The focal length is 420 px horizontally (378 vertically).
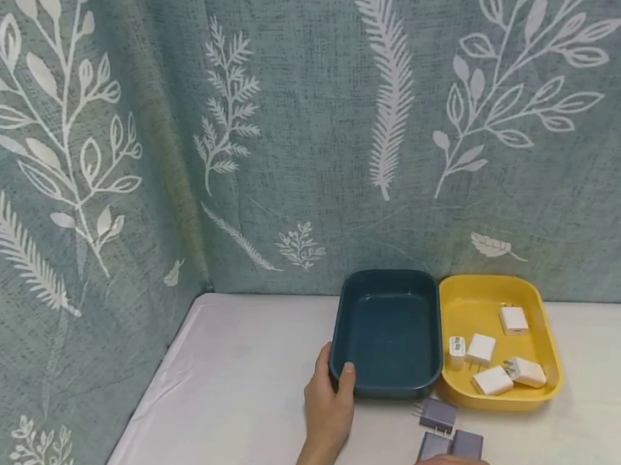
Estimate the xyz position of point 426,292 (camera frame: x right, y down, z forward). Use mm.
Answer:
(204, 117, 714)

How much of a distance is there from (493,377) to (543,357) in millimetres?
97

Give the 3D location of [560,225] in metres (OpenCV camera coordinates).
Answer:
(0.352, -0.012, 0.556)

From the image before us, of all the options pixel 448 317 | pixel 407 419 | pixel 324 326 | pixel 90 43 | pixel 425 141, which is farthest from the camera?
pixel 324 326

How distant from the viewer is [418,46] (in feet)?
1.352

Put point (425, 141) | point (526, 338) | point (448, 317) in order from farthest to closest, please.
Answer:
point (448, 317)
point (526, 338)
point (425, 141)

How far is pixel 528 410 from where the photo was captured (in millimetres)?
548

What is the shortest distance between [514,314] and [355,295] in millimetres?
272

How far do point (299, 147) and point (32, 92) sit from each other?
0.856ft

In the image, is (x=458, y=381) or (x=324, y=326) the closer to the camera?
(x=458, y=381)

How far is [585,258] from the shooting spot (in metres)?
0.590

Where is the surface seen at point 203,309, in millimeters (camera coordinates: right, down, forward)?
(-192, 157, 781)

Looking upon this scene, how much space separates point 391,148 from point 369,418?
0.410 metres

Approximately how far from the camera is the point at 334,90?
0.456 metres

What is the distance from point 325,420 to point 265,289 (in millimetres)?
314

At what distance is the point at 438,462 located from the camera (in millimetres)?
441

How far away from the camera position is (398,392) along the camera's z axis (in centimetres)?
59.6

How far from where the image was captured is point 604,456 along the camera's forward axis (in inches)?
19.00

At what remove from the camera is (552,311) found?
0.677 metres

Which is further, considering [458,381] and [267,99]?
[458,381]

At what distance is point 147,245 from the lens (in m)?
0.573

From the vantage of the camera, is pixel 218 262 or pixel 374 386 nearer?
pixel 374 386

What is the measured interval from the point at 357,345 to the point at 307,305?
15.4cm
